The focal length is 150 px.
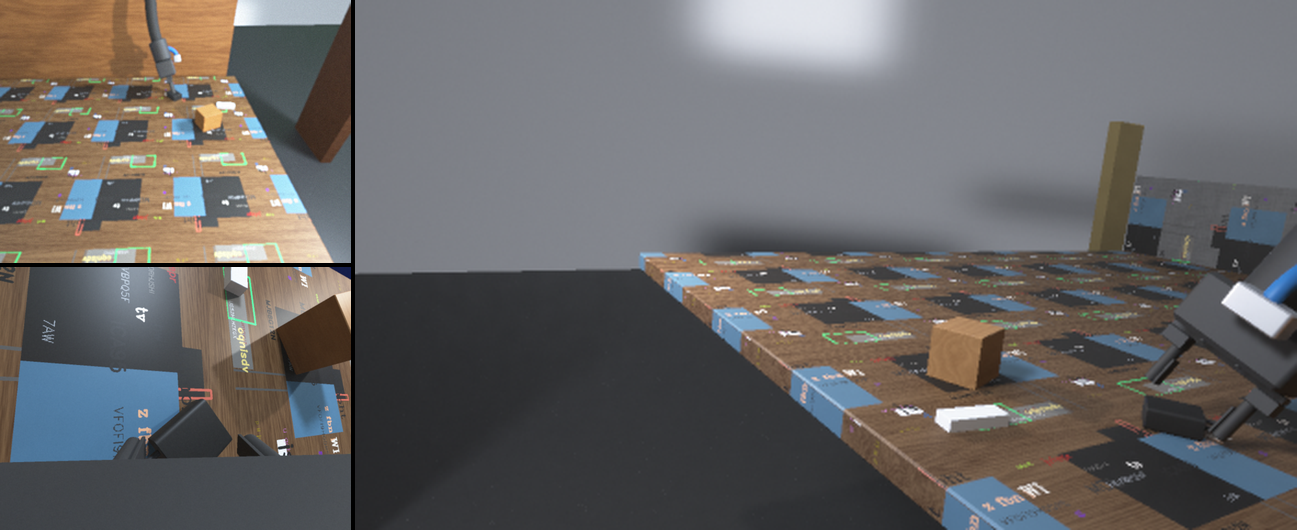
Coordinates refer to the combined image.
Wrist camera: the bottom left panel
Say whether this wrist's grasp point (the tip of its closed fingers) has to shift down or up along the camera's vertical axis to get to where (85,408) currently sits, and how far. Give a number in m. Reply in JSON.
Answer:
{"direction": "up", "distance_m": 0.024}

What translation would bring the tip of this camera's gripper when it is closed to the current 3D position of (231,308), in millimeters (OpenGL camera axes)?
(50, 126, -65)

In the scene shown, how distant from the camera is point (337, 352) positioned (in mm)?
149

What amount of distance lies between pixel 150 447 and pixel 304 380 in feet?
0.681

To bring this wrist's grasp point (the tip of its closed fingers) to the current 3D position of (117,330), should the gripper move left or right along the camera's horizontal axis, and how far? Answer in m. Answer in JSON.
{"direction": "left", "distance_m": 0.054}

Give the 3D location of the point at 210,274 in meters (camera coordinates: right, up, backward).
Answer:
(0.036, 0.129, -0.160)

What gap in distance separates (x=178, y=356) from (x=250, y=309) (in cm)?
11.4

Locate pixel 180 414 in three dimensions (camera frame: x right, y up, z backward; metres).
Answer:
(0.004, -0.011, -0.109)

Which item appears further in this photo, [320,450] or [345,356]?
[320,450]

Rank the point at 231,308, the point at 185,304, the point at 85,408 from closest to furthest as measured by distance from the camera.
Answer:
the point at 85,408 → the point at 185,304 → the point at 231,308

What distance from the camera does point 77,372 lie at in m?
0.102

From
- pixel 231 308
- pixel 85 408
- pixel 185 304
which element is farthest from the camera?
pixel 231 308

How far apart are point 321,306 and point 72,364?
22.3cm

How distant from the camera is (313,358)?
167 mm

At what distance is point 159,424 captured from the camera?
11.6cm

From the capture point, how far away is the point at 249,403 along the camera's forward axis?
153 millimetres

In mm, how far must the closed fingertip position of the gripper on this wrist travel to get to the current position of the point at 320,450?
186

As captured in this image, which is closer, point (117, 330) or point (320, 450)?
point (117, 330)

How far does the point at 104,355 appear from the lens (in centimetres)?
10.9

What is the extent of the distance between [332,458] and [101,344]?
0.126m

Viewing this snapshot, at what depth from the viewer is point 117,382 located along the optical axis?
0.360ft

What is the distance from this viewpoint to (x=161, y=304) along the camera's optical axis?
5.23 inches

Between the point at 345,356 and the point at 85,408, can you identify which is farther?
the point at 345,356

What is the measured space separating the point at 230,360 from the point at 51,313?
0.483 feet

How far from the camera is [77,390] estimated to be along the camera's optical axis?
0.328 ft

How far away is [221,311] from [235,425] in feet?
0.383

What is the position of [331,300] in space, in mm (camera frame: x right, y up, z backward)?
(142, 89, -140)
